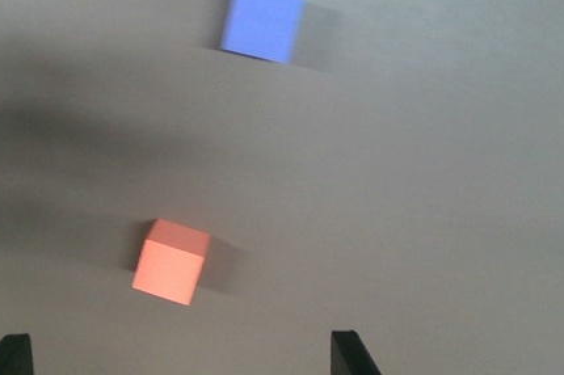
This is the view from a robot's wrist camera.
If the gripper fingers can only open to 10 centimetres, is the orange block at pixel 173,256 narrow enough to fit between them? (yes/no)
Yes.
Would moving the orange block at pixel 173,256 left or right bring it to the horizontal centre of the image?
Right.
